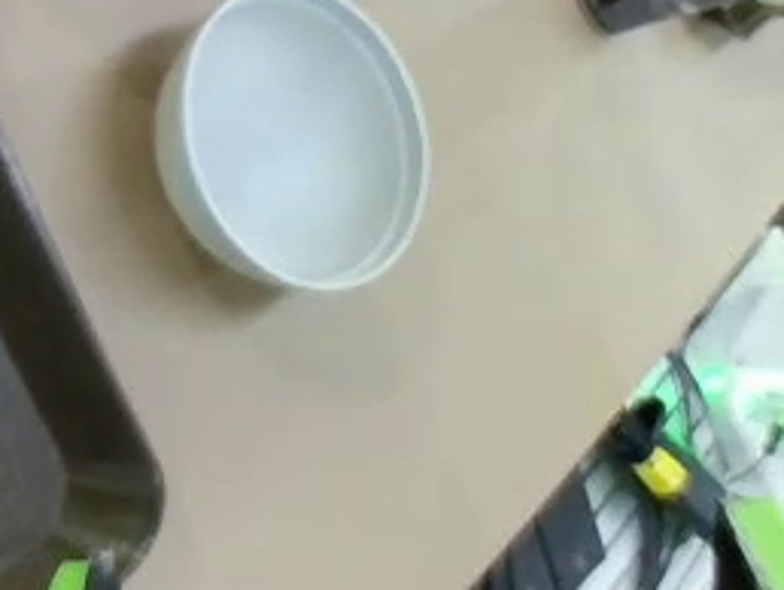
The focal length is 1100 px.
- estimated width of the small white bowl @ 293,156 (cm): 11
